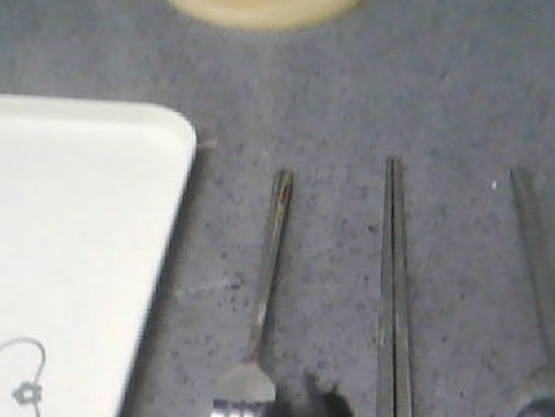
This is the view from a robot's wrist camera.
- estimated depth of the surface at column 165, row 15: 54.7 centimetres
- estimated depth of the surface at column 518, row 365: 33.0 centimetres
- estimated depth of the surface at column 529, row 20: 54.0 centimetres
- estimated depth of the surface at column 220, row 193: 41.2 centimetres
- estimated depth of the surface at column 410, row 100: 47.2 centimetres
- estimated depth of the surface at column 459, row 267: 37.1 centimetres
